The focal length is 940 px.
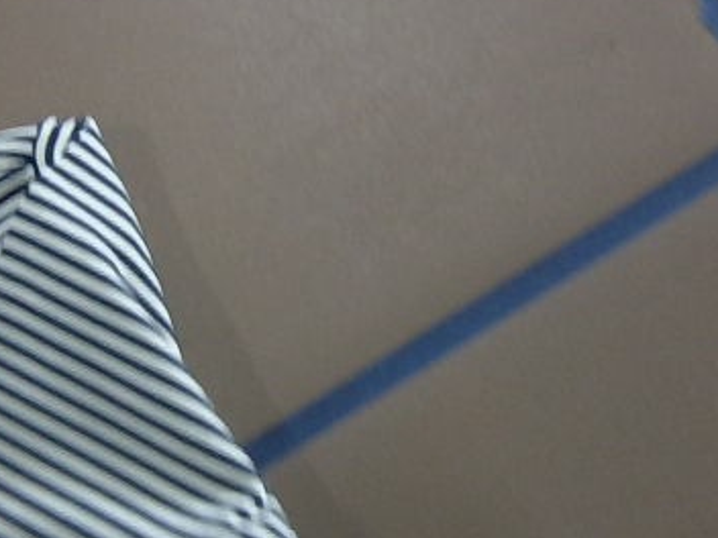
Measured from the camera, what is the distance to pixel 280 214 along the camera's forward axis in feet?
0.99

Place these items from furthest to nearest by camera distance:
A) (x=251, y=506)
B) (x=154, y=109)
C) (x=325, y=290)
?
(x=154, y=109) → (x=325, y=290) → (x=251, y=506)

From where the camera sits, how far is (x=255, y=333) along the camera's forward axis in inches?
11.42

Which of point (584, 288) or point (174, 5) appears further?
point (174, 5)

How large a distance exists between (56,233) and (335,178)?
0.292ft

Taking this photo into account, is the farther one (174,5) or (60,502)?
(174,5)

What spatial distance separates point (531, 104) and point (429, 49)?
0.130ft

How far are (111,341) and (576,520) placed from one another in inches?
5.44

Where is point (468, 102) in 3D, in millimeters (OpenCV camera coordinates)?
(36, -55, 310)

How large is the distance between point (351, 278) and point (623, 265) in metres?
0.08

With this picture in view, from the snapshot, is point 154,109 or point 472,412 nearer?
point 472,412

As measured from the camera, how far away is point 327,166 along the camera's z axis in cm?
30.7

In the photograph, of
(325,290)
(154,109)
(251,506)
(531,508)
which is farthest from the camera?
(154,109)

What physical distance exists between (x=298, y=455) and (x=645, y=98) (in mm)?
157

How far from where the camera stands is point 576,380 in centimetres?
27.7

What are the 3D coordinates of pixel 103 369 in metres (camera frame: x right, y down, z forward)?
(-0.071, 0.028, 0.260)

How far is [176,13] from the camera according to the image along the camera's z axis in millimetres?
332

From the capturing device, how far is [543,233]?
29.3 centimetres

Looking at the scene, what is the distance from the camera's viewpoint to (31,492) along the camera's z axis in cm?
25.2

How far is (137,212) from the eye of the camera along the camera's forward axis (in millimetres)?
307

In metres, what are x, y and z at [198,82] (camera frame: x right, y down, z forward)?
(-0.055, -0.064, 0.322)

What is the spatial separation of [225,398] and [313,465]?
0.03 metres

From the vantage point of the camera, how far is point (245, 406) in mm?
283
